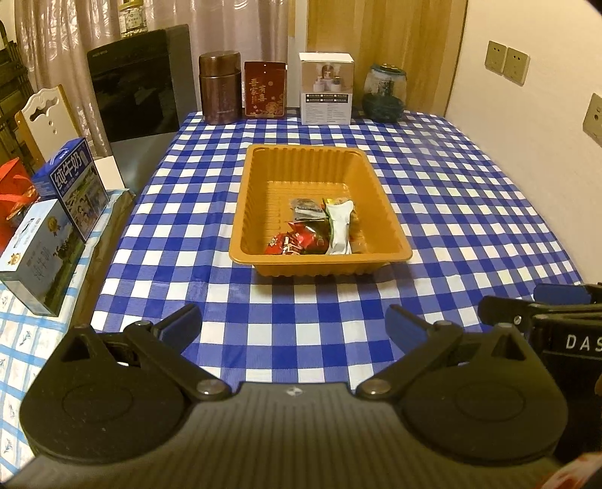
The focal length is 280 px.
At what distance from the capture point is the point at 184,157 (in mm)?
577

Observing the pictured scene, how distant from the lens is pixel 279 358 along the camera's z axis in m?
0.286

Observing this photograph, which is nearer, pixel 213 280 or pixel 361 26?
pixel 213 280

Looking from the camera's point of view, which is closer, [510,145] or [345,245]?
[345,245]

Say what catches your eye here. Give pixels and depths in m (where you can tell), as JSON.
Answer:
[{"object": "red box", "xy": [265, 90], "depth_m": 0.665}, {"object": "white packet", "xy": [340, 225], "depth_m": 0.388}, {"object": "brown canister", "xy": [221, 88], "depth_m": 0.635}, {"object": "orange plastic tray", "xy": [259, 210]}, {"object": "glass jar", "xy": [382, 92]}, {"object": "grey packet", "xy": [307, 208], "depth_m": 0.389}]

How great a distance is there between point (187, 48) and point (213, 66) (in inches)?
18.01

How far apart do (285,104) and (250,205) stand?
1.466 feet

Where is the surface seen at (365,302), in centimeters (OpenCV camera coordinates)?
(9.1, 8.2, 34.0)

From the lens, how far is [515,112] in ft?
1.650

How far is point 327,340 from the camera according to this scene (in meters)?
0.304

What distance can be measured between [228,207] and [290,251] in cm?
15.1

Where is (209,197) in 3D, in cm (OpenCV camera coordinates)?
(-14.7, -7.1, 47.7)

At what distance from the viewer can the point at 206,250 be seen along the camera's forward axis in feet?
1.281

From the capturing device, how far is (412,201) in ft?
1.602

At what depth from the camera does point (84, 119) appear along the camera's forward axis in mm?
1422

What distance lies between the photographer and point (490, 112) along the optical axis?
1.975 feet

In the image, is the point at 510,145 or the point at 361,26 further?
the point at 361,26

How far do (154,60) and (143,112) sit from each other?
196mm
